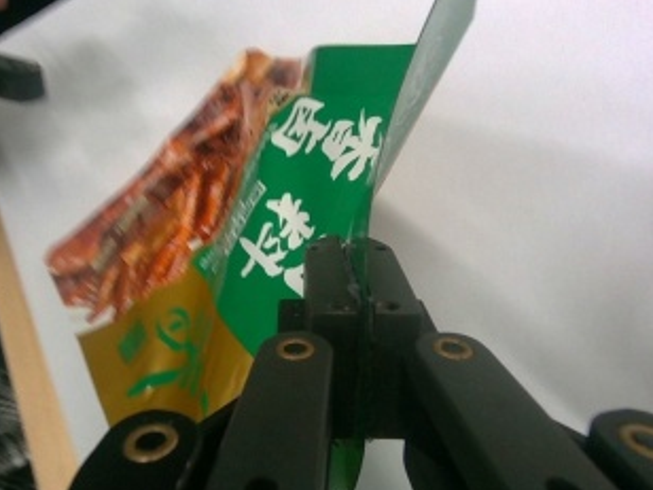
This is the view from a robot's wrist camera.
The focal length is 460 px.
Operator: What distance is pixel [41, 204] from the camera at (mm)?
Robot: roughly 266 millimeters
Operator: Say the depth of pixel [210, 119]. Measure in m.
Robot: roughly 0.244 meters
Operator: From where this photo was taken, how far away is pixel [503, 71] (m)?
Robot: roughly 0.222 meters
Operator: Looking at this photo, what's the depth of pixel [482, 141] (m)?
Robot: roughly 0.206 meters
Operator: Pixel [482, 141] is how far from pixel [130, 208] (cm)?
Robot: roughly 17.3 centimeters
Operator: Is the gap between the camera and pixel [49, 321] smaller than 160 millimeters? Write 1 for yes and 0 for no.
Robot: 0
